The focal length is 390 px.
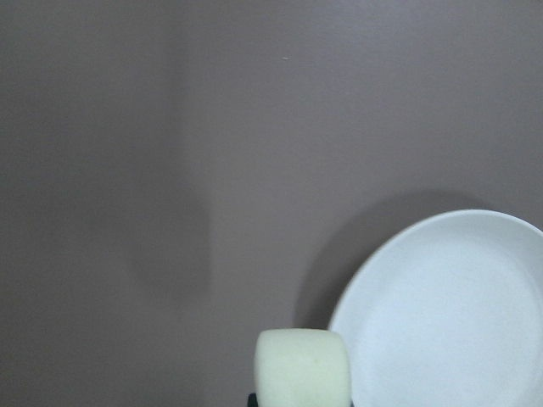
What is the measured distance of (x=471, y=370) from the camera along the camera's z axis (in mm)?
300

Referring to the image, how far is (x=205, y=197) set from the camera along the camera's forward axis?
25.8 centimetres

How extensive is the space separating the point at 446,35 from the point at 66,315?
0.322 m

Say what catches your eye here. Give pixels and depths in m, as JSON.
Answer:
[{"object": "bun", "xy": [303, 366], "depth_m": 0.131}, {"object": "plate", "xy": [449, 313], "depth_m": 0.295}]

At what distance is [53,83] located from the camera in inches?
9.36

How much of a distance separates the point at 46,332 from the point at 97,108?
0.144 m

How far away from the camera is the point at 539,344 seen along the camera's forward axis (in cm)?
31.0

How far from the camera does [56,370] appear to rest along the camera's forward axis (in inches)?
9.79

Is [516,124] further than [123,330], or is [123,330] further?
[516,124]

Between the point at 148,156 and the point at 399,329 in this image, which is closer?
the point at 148,156

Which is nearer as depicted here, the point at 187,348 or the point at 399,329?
the point at 187,348

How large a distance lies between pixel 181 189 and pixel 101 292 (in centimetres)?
8.2

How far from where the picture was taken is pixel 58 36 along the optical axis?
23.7 centimetres

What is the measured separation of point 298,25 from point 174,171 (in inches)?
5.04

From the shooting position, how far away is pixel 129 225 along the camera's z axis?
249 mm

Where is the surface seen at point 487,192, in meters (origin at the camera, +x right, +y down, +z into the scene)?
(0.164, -0.010, 0.299)

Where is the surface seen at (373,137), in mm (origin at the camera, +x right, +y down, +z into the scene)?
(73, -48, 280)

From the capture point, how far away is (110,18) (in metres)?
0.242
